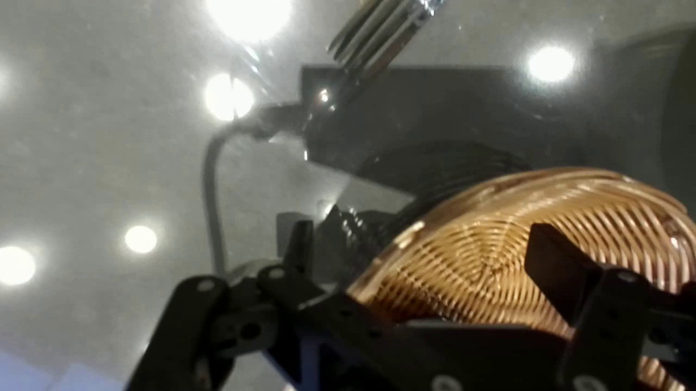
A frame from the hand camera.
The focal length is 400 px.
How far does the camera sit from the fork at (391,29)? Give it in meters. 0.179 m.
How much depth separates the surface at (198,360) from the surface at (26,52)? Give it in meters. 0.094 m.
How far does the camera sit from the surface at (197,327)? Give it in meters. 0.091 m.
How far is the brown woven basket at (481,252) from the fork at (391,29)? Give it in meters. 0.121 m.
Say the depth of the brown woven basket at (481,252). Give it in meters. 0.211 m.
